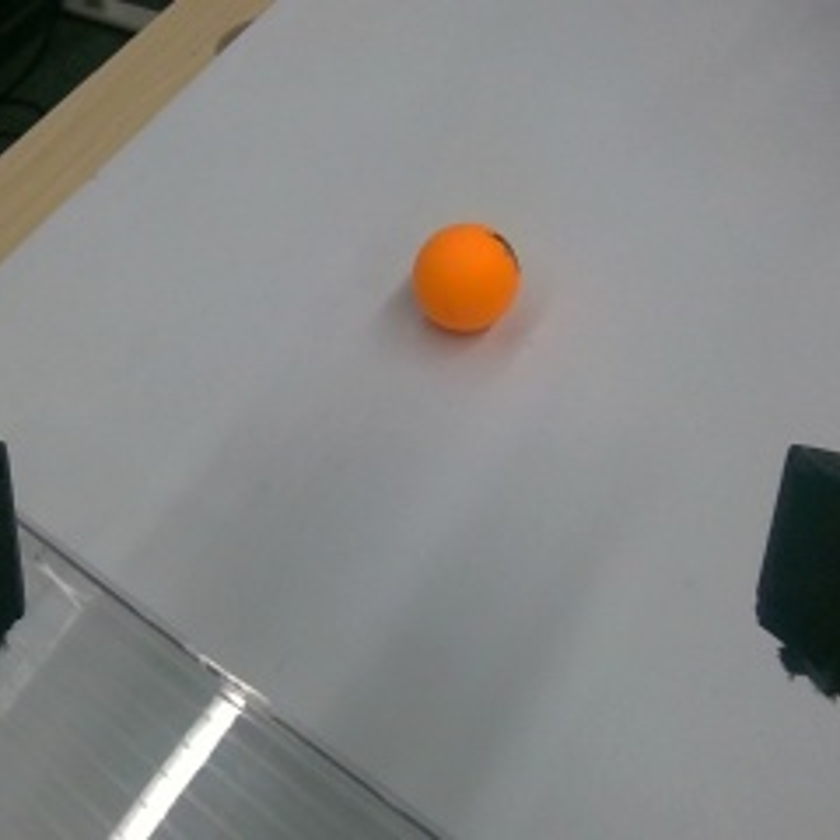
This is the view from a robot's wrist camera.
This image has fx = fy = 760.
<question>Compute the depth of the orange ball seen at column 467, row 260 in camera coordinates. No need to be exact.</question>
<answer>28cm</answer>
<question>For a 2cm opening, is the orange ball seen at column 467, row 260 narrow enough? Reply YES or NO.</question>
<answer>NO</answer>
